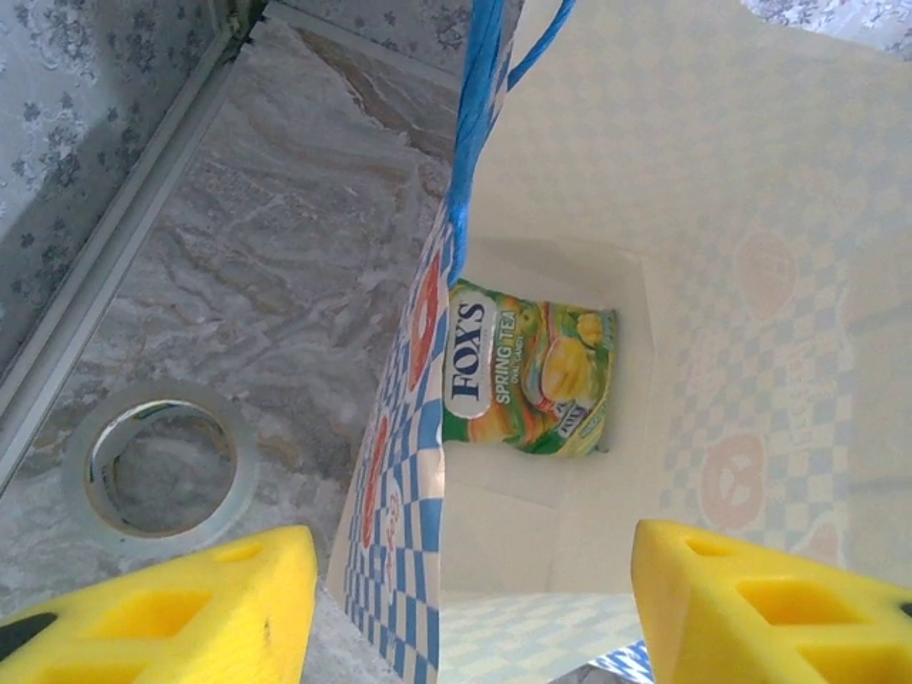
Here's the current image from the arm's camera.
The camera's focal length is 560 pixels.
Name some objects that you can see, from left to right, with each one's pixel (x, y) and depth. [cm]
1. clear tape roll: [87, 478]; 31.1 cm
2. green candy bag: [530, 376]; 41.6 cm
3. checkered paper bag: [716, 177]; 31.7 cm

